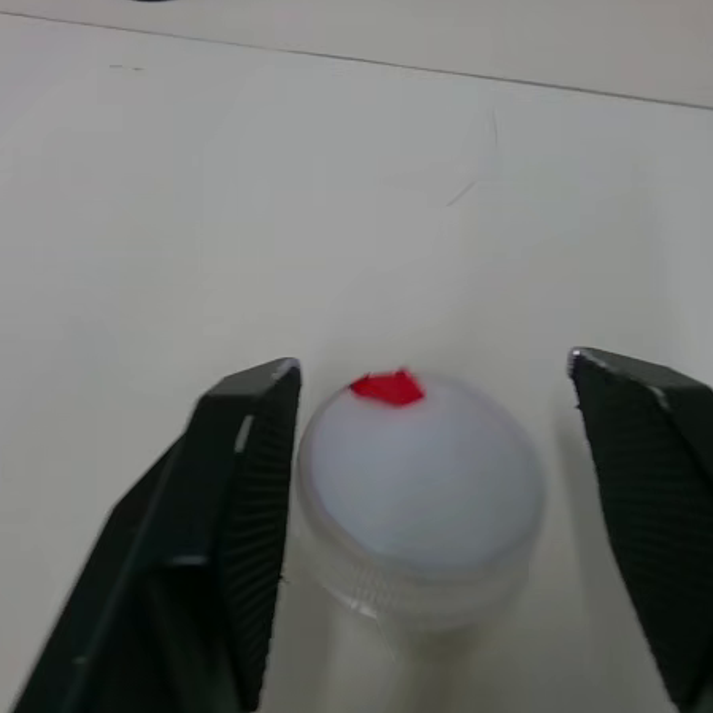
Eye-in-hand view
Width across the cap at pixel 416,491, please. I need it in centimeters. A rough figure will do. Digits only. 4
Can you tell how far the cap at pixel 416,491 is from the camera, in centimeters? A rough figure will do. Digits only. 9
